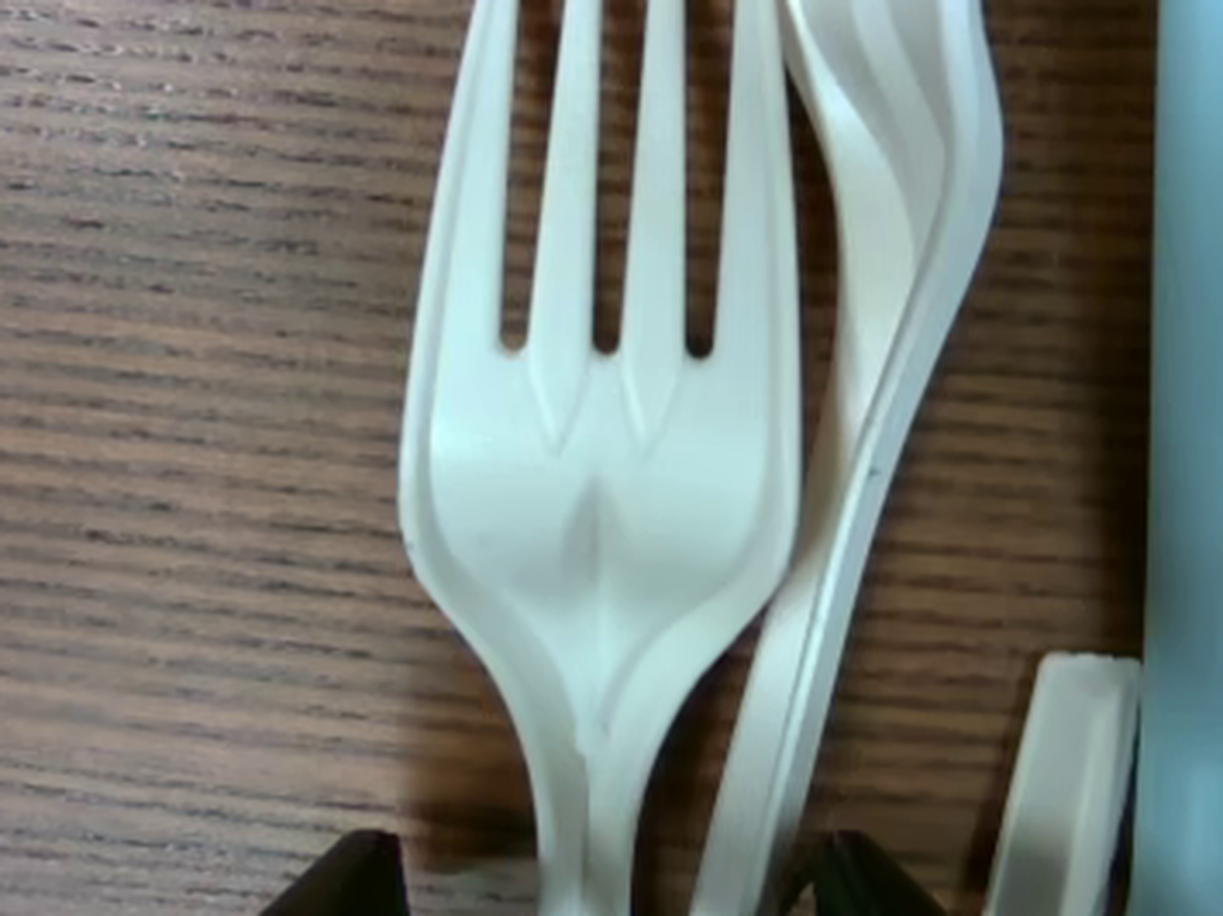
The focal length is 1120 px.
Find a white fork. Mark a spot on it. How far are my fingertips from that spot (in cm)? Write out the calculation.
Where the fingertips would meet: pixel (607, 883), depth ≈ 9.5 cm
White fork: pixel (597, 466), depth ≈ 8.1 cm
Forward = object depth − fingertip depth = 8.1 − 9.5 = -1.4 cm
Right of the fingertips ≈ -0.1 cm
Down from the fingertips ≈ -3.5 cm
Distance = √(forward² + right² + down²) = √((-1.4)² + (-0.1)² + (-3.5)²) = 3.8 cm
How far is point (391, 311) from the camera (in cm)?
9.2
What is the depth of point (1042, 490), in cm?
9.3
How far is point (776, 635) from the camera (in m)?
0.094
